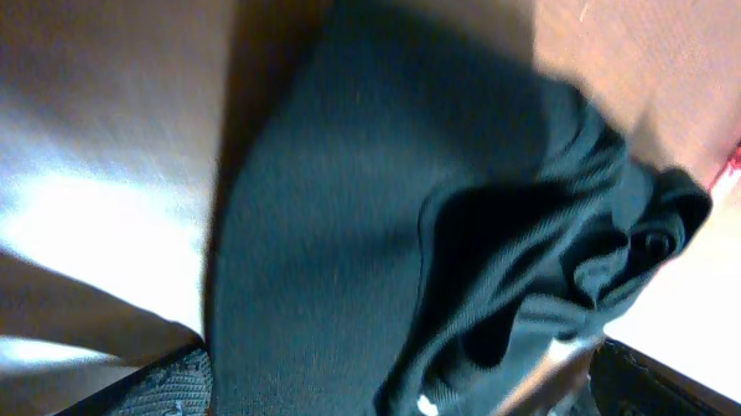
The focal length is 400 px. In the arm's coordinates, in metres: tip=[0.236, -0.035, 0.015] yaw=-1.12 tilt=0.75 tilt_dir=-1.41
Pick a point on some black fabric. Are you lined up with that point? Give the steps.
Black fabric: pixel (351, 325)
Going straight down, the gripper lands at: (334, 301)
Error right in the picture ≈ 0.003 m
Error up in the picture ≈ -0.010 m
Picture right, in the arm's axes = (cos(yaw), sin(yaw)) = (cos(-1.12), sin(-1.12)) = (0.436, -0.900)
Picture up, in the arm's axes = (-sin(yaw), cos(yaw)) = (0.900, 0.436)
Move = error right * picture right + error up * picture up = 0.003 * (0.436, -0.900) + (-0.010) * (0.900, 0.436) = (-0.008, -0.007) m
Target = tip + move = (0.236, -0.035) + (-0.008, -0.007) = (0.228, -0.042) m
Length of the move = sqrt((-0.008)^2 + (-0.007)^2) = 0.011 m
Lined up (within 0.02 m)? 0.011 < 0.02, so yes
